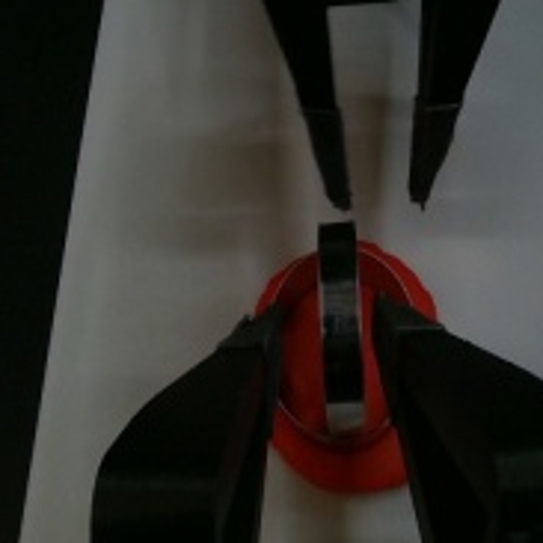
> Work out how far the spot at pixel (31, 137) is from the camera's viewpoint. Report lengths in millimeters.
267 mm
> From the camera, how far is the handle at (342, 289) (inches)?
4.7 in
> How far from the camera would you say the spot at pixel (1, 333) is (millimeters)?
235 mm
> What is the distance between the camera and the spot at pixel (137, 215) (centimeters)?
24.2 cm
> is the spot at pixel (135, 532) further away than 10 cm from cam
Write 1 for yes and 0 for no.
0
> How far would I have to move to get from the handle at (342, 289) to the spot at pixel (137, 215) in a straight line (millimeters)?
152 mm
